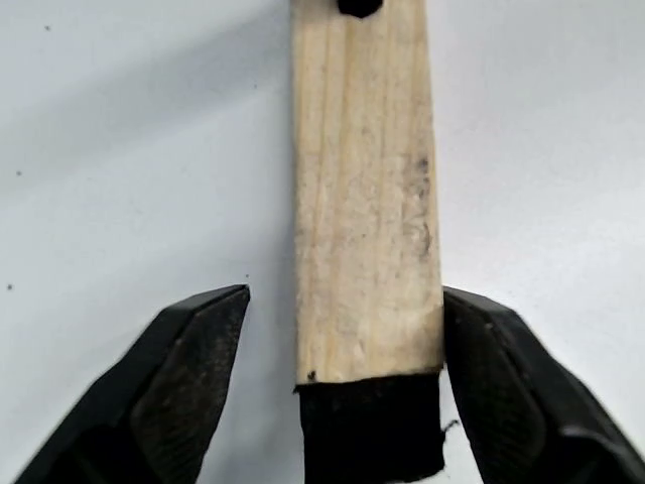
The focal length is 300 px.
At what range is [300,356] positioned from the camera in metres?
0.079

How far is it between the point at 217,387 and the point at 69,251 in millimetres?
78

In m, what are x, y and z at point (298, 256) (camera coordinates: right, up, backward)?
(-0.009, 0.002, -0.083)

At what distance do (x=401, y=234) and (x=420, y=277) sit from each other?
0.013 meters

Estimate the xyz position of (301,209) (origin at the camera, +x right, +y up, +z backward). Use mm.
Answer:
(-8, 15, -84)

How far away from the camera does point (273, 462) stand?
0.318 ft

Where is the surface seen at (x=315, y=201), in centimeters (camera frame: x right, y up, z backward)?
(-0.4, 1.7, -8.4)

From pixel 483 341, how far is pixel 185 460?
6.8 centimetres

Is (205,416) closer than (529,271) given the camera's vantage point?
Yes

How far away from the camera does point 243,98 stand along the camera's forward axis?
0.350 ft

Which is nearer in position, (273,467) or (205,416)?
(205,416)

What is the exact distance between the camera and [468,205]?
0.104 meters

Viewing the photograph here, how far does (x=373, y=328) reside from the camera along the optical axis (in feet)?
0.261

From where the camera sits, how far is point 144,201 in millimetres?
106

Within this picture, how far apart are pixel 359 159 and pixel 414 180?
0.016 meters

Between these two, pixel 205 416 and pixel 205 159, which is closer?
pixel 205 416

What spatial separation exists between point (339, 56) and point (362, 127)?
0.070 ft

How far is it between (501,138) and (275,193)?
0.260 ft

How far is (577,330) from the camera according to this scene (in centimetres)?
9.9

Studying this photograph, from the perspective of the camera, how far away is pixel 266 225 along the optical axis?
0.104 m

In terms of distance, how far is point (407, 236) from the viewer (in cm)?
8.2
